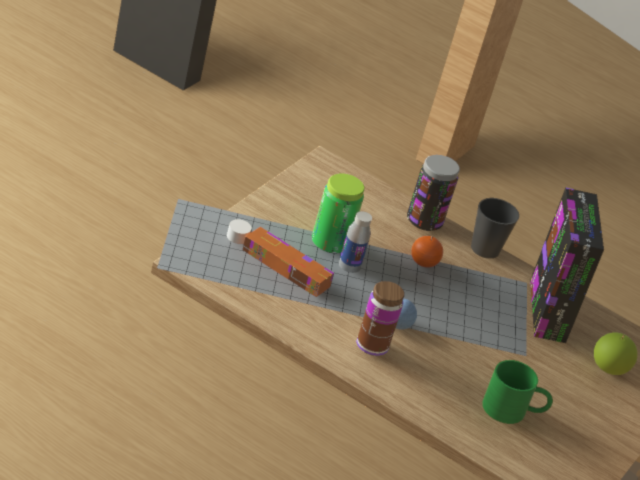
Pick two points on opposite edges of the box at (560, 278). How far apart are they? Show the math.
True size: about 28.5 cm
Opposite edges: (539, 337), (593, 194)
Apparent size = sqrt((593 - 539)^2 + (337 - 194)^2) = 153 px
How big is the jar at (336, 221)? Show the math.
True size: about 15.4 cm
Opposite edges: (328, 252), (349, 175)
Apparent size = sqrt((349 - 328)^2 + (252 - 175)^2) = 80 px
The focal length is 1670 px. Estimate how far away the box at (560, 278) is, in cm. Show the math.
Distance from the camera = focal length * true size / apparent size = 1670 * 28.5 / 153 = 311.1 cm
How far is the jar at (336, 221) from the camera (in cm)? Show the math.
Distance from the camera = focal length * true size / apparent size = 1670 * 15.4 / 80 = 321.5 cm
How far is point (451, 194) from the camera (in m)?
3.261
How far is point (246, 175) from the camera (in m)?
4.411
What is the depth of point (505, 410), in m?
2.892
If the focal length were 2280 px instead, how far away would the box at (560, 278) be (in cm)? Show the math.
Distance from the camera = focal length * true size / apparent size = 2280 * 28.5 / 153 = 424.7 cm
